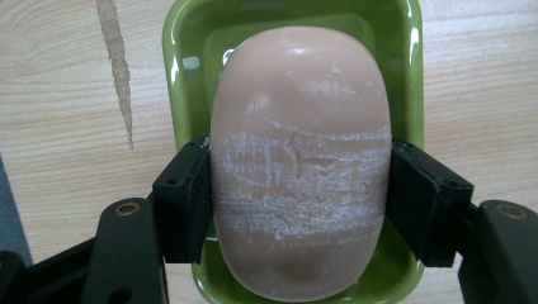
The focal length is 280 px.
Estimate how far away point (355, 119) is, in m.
0.072
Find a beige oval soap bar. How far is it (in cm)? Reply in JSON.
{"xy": [301, 123], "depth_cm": 7.0}
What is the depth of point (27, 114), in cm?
14.3
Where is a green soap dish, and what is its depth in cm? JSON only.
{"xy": [208, 24], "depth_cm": 11.2}
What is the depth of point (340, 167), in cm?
7.2
